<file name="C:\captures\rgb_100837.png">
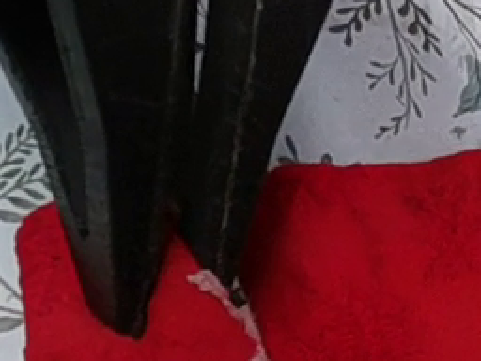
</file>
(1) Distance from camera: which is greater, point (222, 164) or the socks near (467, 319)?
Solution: The socks near (467, 319)
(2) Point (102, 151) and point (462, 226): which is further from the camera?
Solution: Point (462, 226)
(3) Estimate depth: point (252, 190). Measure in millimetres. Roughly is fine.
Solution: ~95 millimeters
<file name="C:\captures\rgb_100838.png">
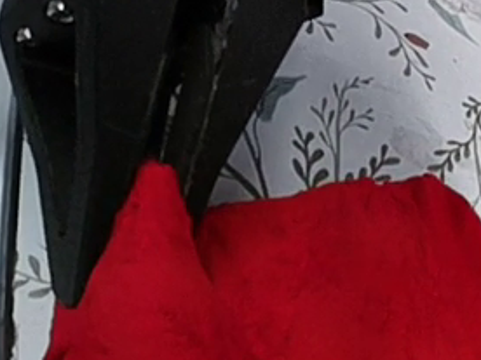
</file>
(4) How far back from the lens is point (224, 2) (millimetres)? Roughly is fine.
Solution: ~121 millimeters
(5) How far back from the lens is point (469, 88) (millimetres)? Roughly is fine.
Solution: ~227 millimeters
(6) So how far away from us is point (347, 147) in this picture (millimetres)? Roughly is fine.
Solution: ~193 millimeters
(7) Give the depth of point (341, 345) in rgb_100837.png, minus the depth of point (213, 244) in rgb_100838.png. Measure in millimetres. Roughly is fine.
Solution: -31 millimeters
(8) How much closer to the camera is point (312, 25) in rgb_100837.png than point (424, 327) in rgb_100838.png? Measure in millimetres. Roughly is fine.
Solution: 62 millimeters
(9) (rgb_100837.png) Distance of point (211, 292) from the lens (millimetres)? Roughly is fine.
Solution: ~96 millimeters
